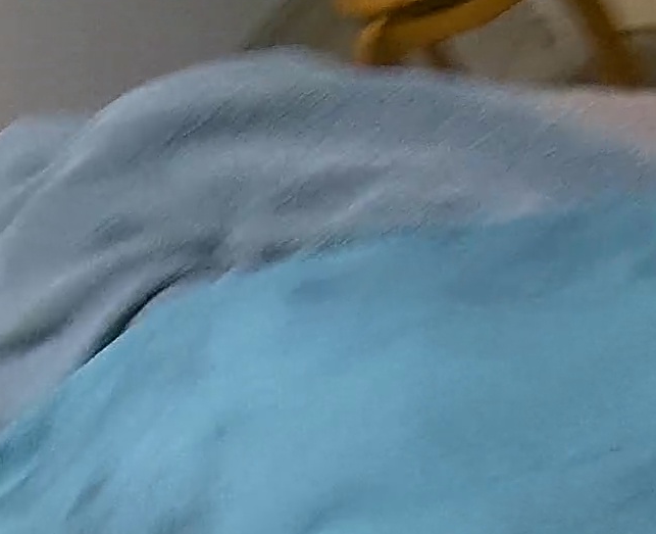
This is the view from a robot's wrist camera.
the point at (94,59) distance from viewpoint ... 2.39 metres
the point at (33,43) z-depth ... 2.26 metres
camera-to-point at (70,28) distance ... 2.33 metres
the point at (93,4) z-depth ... 2.37 metres
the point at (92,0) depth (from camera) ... 2.37 metres
